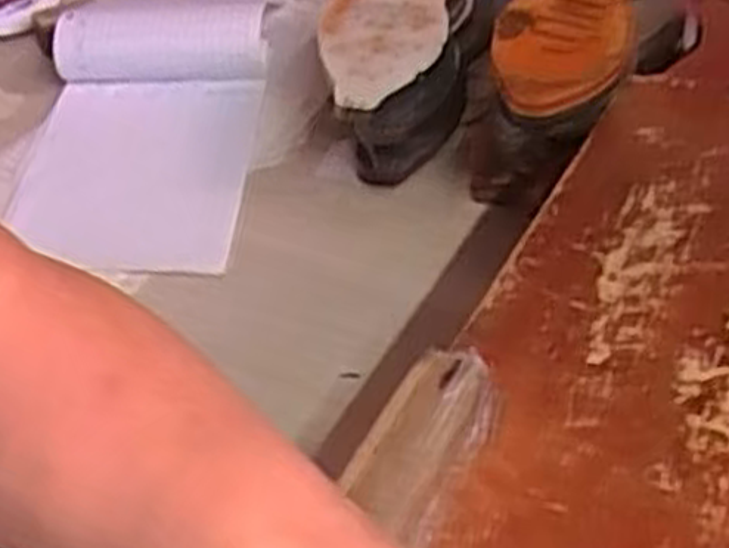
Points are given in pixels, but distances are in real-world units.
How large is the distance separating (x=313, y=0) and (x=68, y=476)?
903mm

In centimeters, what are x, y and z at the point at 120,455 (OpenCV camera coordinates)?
(-6.6, 4.9, 30.7)

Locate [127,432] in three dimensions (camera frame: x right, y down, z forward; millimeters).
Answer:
(-65, 43, 313)

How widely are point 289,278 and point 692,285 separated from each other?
0.383 meters

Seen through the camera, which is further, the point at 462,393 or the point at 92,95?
the point at 92,95

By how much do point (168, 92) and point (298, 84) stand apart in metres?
0.129

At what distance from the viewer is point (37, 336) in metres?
0.336

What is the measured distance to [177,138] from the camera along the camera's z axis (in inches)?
41.42

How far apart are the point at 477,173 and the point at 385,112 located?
11.8cm

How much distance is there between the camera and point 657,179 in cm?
61.2

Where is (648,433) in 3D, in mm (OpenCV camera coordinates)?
(122, 68, 492)

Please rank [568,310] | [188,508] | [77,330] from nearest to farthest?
[188,508] < [77,330] < [568,310]

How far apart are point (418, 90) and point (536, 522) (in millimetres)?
482

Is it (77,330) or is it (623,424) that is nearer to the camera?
(77,330)

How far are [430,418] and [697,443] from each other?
0.375 ft

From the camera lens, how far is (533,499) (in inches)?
18.67

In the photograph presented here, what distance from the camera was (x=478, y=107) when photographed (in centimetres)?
105.5

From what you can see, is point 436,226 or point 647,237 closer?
point 647,237

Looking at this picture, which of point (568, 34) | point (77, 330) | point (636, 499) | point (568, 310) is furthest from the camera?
point (568, 34)

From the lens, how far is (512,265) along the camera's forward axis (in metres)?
0.579

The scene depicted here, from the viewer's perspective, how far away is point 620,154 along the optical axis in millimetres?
635

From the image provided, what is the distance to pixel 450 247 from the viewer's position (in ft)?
2.997

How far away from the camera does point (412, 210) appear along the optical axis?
3.079ft
